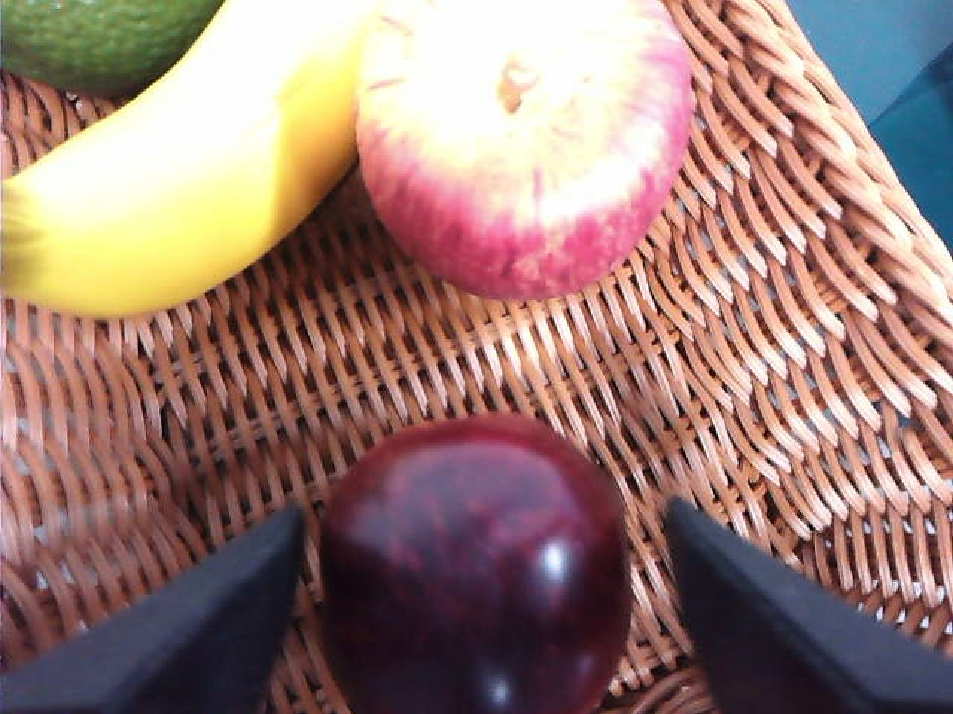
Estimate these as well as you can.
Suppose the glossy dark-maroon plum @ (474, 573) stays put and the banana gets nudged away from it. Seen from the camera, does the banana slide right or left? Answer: Left
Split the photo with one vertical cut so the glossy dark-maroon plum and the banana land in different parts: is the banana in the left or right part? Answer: Left
